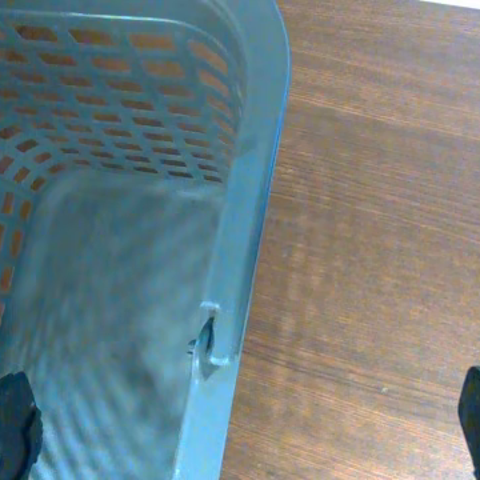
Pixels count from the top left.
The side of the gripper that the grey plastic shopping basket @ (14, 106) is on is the left.
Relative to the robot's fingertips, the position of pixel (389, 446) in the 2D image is lower.
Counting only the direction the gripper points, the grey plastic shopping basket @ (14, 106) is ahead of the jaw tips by 27.0 cm.
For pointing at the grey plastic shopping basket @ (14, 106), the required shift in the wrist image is up.
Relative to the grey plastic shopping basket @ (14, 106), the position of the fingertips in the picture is lower.
